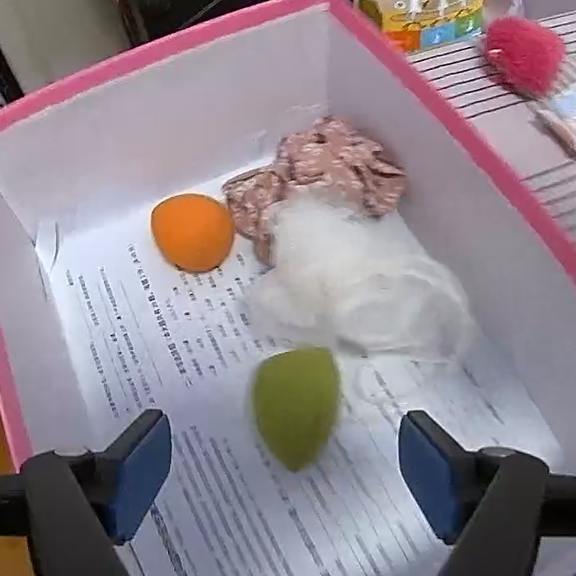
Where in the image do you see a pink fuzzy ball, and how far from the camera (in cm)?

(523, 50), 37.3 cm

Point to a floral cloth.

(334, 172)

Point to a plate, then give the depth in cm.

No plate visible.

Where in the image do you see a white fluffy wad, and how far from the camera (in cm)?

(358, 275), 26.3 cm

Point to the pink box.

(185, 36)

